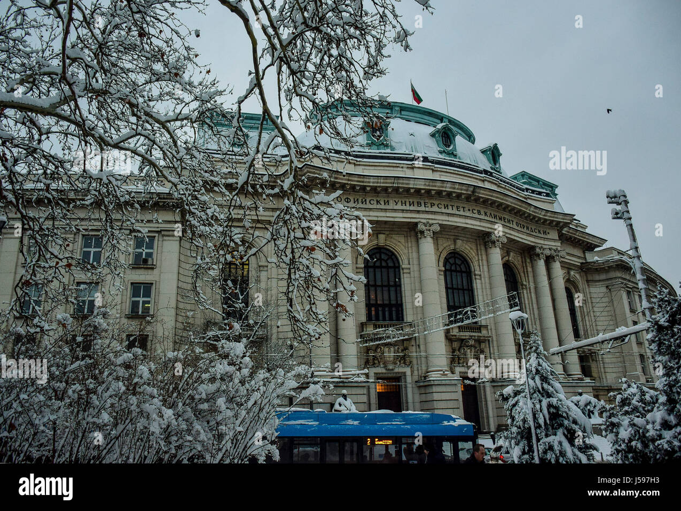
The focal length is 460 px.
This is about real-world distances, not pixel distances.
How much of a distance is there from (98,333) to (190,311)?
523 inches

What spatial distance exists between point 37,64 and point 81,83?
1583 mm

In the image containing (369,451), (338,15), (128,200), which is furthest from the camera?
(369,451)

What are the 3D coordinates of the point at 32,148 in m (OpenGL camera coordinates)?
(-5.37, 1.86, -7.98)

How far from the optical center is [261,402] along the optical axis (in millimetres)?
7707

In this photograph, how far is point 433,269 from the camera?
30.1 m

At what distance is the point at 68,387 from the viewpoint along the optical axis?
6723 millimetres

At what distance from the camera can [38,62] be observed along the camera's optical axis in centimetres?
763

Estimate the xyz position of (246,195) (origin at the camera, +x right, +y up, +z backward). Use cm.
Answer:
(-157, 99, -764)

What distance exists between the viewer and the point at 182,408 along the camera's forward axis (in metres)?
6.96

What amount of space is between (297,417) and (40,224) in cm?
1087

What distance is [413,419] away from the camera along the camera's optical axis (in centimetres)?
1649

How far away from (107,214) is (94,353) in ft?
9.01

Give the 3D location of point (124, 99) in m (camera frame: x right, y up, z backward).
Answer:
(-3.52, 2.54, -7.45)

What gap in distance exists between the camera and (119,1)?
7.84 metres

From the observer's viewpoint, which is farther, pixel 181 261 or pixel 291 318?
pixel 181 261

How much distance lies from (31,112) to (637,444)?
52.9 ft

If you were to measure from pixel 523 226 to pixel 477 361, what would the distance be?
11930 mm

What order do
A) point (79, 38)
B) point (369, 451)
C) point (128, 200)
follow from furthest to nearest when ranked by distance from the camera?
point (369, 451) → point (128, 200) → point (79, 38)

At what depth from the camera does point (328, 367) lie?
2147 centimetres

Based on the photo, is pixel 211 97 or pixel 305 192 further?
pixel 305 192

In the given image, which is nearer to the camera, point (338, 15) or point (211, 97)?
point (338, 15)

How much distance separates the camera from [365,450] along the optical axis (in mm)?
15198
